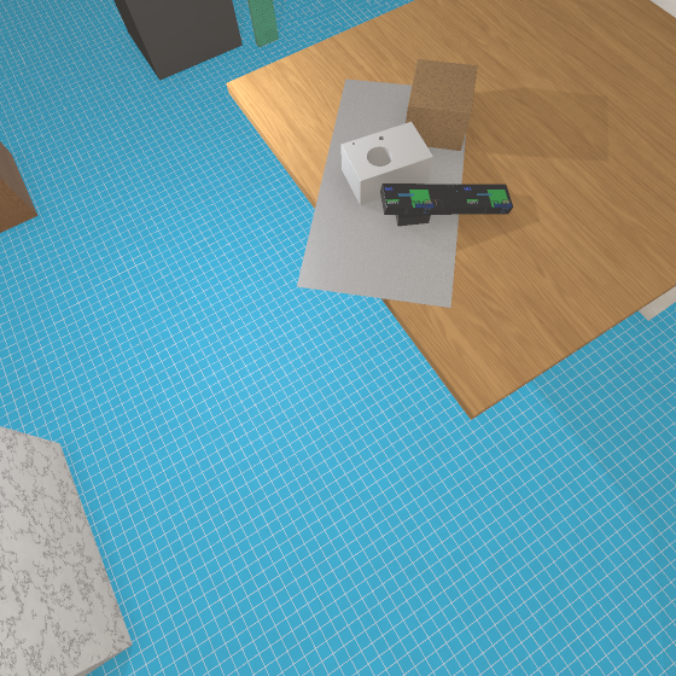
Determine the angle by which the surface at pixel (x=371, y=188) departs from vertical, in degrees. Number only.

0

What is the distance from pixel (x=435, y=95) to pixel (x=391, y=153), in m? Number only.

0.151

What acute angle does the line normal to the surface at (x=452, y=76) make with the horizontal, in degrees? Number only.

90

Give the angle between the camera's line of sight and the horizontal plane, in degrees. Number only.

67

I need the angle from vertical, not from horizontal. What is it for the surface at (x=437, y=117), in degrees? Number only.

0

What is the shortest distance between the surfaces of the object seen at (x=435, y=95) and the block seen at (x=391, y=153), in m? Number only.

0.010

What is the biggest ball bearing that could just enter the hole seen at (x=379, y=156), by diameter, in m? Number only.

0.050

